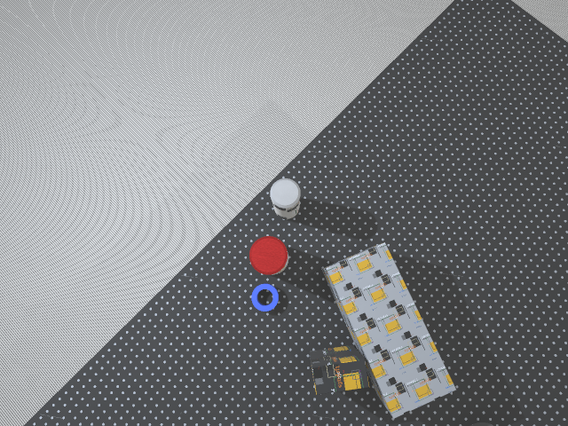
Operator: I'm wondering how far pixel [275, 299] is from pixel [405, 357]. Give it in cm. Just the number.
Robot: 25.1
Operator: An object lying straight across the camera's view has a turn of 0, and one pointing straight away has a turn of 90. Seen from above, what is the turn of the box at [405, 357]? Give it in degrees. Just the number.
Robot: 67
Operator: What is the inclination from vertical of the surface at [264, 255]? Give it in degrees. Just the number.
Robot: 90
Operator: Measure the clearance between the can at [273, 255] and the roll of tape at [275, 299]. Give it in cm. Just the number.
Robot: 1.9
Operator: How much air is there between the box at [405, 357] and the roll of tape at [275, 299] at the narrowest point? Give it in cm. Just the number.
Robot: 9.9
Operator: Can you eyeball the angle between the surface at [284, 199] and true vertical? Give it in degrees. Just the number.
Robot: 90
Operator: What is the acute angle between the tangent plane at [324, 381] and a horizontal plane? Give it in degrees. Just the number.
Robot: 0
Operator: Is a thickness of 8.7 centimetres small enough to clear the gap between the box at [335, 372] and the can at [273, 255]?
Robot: yes
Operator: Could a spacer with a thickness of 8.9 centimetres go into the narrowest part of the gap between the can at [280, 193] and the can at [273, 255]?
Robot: no
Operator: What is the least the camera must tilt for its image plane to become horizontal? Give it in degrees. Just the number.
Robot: 10
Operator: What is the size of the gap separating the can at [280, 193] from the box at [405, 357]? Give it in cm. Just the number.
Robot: 12.0
